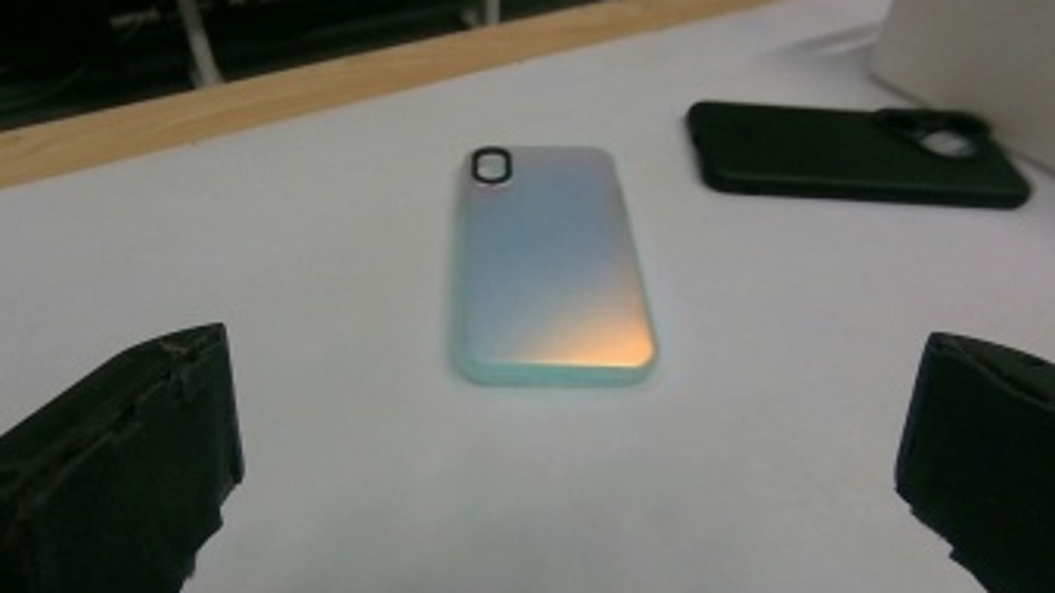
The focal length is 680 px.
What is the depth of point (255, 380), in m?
0.24
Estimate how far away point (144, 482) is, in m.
0.07
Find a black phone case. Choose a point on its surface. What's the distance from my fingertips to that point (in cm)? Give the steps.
Where the fingertips would meet: at (563, 374), depth ≈ 11.4 cm
Black phone case: at (854, 153), depth ≈ 34.5 cm
Forward = object depth − fingertip depth = 34.5 − 11.4 = 23.1 cm
Right of the fingertips ≈ 17.0 cm
Down from the fingertips ≈ -9.8 cm
Total distance = √(forward² + right² + down²) = √(23.1² + 17.0² + (-9.8)²) = 30.3 cm
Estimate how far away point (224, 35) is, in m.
1.79
